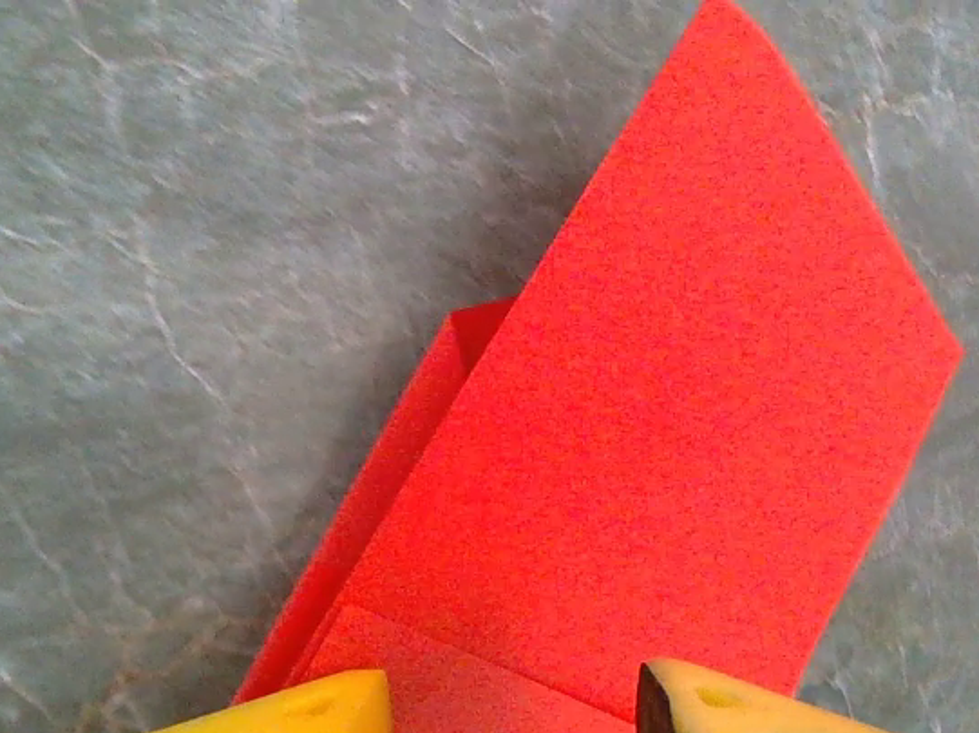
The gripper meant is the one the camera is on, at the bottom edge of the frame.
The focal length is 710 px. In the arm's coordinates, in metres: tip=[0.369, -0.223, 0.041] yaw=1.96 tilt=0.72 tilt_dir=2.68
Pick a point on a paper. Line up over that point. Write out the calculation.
Paper: at (655, 453)
Going straight down, the gripper lands at: (473, 678)
Offset right in the image ≈ 0.030 m
Offset up in the image ≈ 0.032 m
Image right, in the arm's axes = (cos(yaw), sin(yaw)) = (cos(1.96), sin(1.96)) = (-0.379, 0.925)
Image up, in the arm's axes = (-sin(yaw), cos(yaw)) = (-0.925, -0.379)
Move = offset right · image right + offset up · image up = 0.030 · (-0.379, 0.925) + 0.032 · (-0.925, -0.379) = (-0.041, 0.016) m
Goal = tip + move = (0.369, -0.223) + (-0.041, 0.016) = (0.328, -0.207) m
Distance to move = √((-0.041)² + 0.016²) = 0.044 m
Lined up to begin with (within 0.02 m)? 0.044 ≥ 0.02, so no
